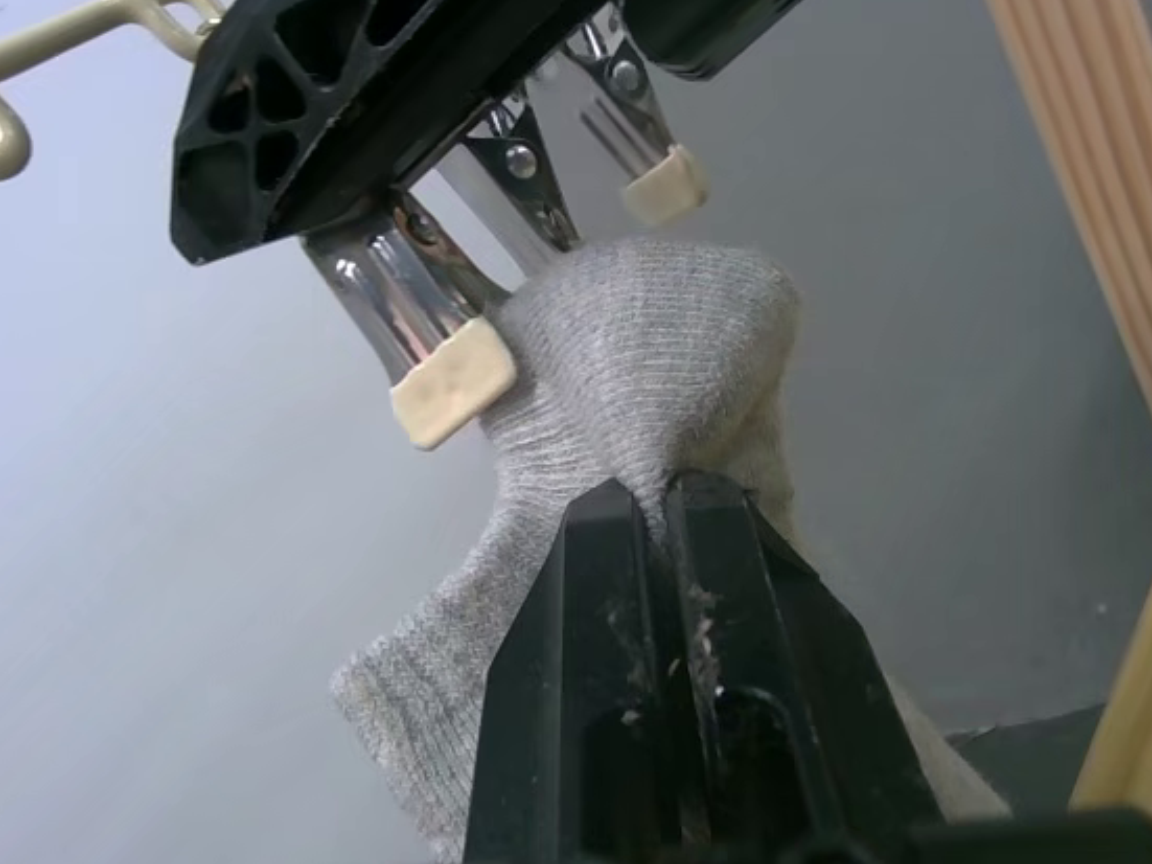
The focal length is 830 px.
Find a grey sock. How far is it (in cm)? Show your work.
Location: (651, 344)
Edge pixels: (342, 708), (796, 295)
Apparent size = √((796 − 342)² + (708 − 295)²) = 614 px
Real size ≈ 8.2 cm
Distance = focal length × real size ÷ apparent size = 830 × 8.2 ÷ 614 = 11.1 cm
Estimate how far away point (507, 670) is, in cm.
7.4
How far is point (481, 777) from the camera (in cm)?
6.6
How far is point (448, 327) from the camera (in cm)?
11.6
